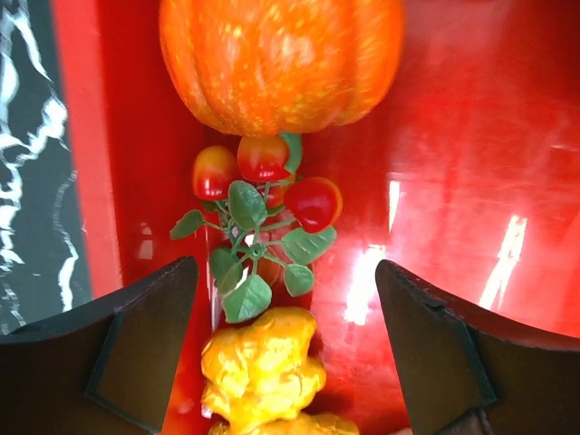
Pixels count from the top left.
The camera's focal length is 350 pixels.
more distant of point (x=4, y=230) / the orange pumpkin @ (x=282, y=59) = point (x=4, y=230)
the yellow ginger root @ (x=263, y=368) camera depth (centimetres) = 19
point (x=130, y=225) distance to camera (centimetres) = 13
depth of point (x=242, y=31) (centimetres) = 9
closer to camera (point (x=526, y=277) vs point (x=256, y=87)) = point (x=256, y=87)
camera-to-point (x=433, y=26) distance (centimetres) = 16
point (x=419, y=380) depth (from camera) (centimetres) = 10
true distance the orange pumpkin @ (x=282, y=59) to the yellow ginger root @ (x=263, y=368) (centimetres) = 16
